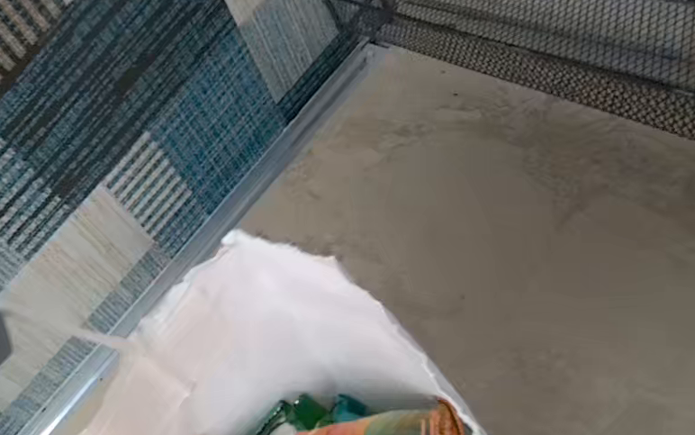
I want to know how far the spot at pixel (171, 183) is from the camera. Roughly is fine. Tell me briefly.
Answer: I'd estimate 66 cm.
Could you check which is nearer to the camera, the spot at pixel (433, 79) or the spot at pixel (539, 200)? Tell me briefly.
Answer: It looks like the spot at pixel (539, 200) is nearer.
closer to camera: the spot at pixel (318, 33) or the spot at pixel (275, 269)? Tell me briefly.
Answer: The spot at pixel (275, 269) is closer to the camera.
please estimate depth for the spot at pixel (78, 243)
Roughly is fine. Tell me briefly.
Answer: I'd estimate 60 cm.
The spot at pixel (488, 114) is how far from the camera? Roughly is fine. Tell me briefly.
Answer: The spot at pixel (488, 114) sits about 62 cm away.
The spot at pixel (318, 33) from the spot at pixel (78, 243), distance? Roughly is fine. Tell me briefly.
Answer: My estimate is 36 cm.
